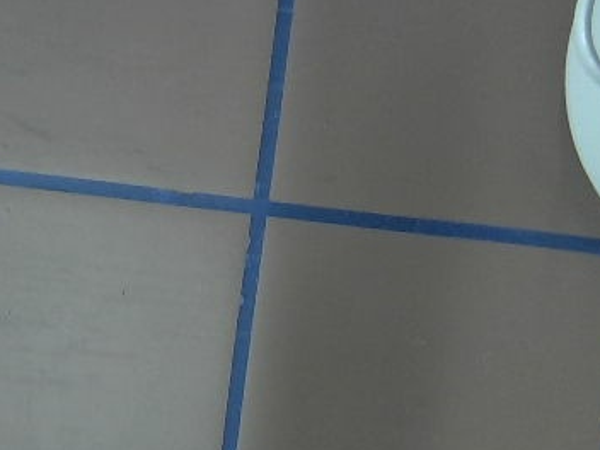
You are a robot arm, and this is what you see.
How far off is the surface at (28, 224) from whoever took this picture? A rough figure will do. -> 19 in from the camera.
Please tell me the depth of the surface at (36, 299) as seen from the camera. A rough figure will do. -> 19 in.
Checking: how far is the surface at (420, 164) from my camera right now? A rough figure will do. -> That's 19 in.
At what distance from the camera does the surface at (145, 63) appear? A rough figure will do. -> Its depth is about 19 in.
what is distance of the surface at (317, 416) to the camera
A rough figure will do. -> 20 in or so.
